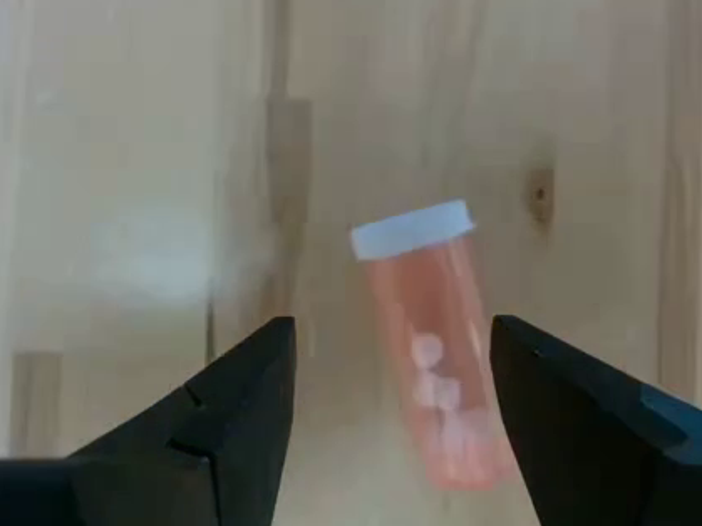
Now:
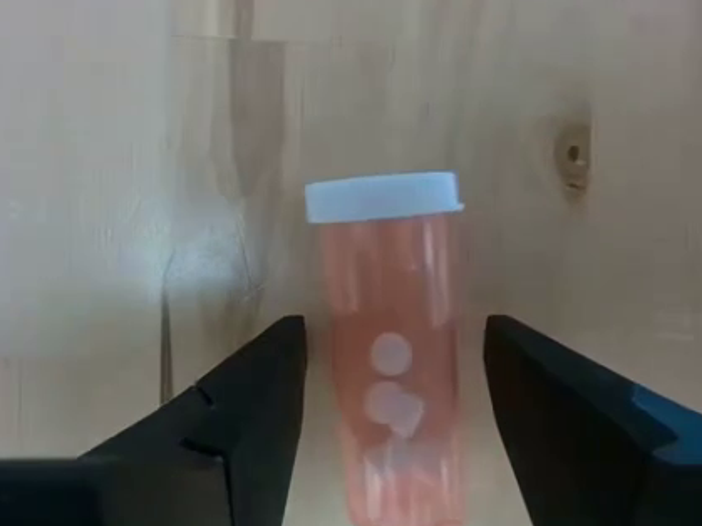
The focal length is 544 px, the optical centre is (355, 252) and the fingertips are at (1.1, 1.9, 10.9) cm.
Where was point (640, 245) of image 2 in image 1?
[593, 265]
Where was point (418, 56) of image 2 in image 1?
[419, 114]
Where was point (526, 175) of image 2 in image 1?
[504, 207]
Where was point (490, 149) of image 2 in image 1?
[475, 188]
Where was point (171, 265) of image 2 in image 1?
[216, 283]
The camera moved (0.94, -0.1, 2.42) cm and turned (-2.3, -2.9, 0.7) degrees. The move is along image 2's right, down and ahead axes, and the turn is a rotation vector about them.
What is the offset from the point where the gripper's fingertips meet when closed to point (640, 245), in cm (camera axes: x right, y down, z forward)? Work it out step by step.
Same point in image 1: (593, 265)
Lens distortion: small, but there's too little parallax to triangulate reliably
Estimated depth ≈ 11.3 cm
Right of the camera = (x - centre x) * depth / focal length = (640 - 355) * 11.3 / 544 = 5.9 cm
Down from the camera = (y - centre y) * depth / focal length = (245 - 252) * 11.3 / 544 = -0.1 cm
From the fingertips = (right, down, depth) - fingertips = (5.9, -0.1, 11.3) - (1.1, 1.9, 10.9) = (4.8, -2.0, 0.4) cm
Between the fingers? maybe
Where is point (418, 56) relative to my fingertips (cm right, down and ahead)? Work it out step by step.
Same point in image 1: (419, 114)
Lens distortion: small
With the camera's turn undone = (419, 114) rotated by (2.3, 2.9, -0.7) degrees = (446, 88)
Disparity in y = 88 - 56 = 32 px
Pixels from centre = 88 - 252 = -164 px
Depth = (focal length * move down - pixels from centre * move ahead) / disparity = (544 * (-0.1) - (-164) * 2.42) / 32 = (-54.4 - (-396.88)) / 32 = 342.48 / 32 = 10.7 cm
Right of the camera = (x - centre x) * depth / focal length = (418 - 355) * 10.7 / 544 = 1.2 cm
Down from the camera = (y - centre y) * depth / focal length = (56 - 252) * 10.7 / 544 = -3.9 cm
From the fingertips = (right, down, depth) - fingertips = (1.2, -3.9, 10.7) - (1.1, 1.9, 10.9) = (0.1, -5.8, -0.2) cm
Between the fingers? no
